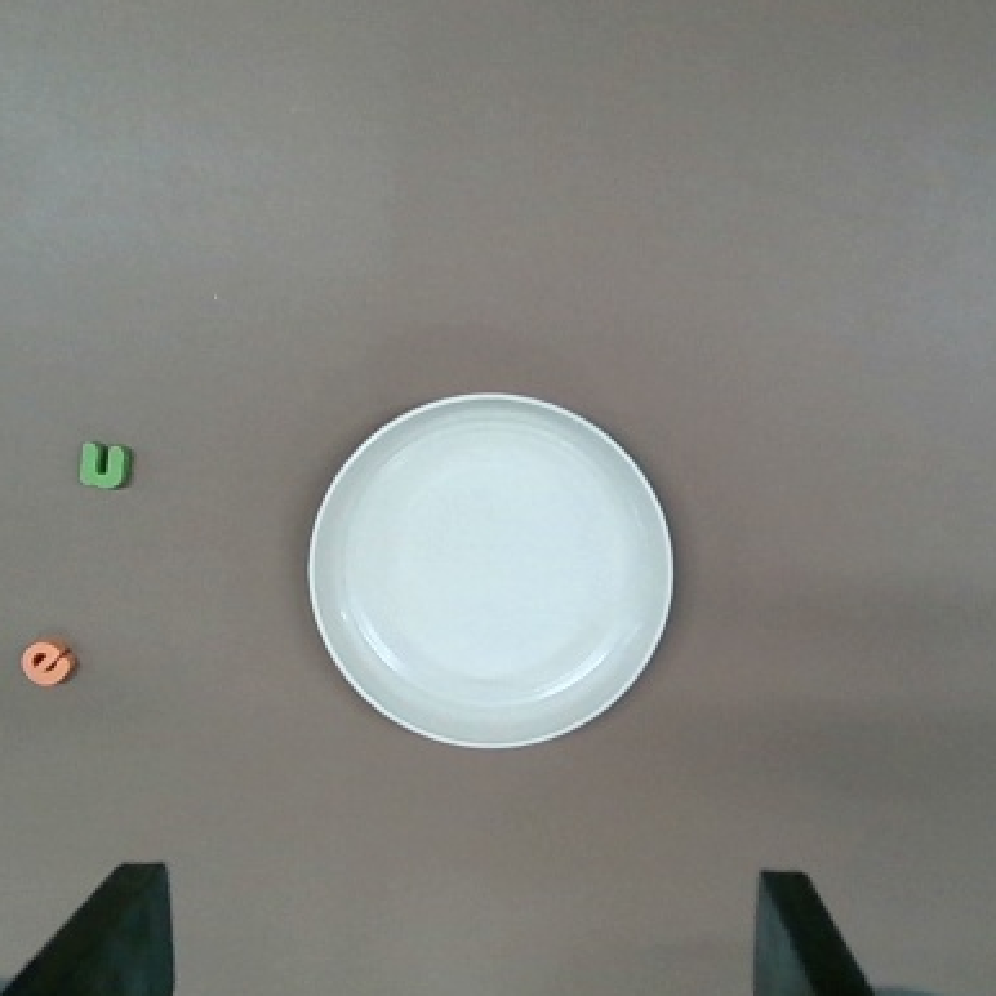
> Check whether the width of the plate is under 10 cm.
no
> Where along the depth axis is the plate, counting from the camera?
56.3 cm
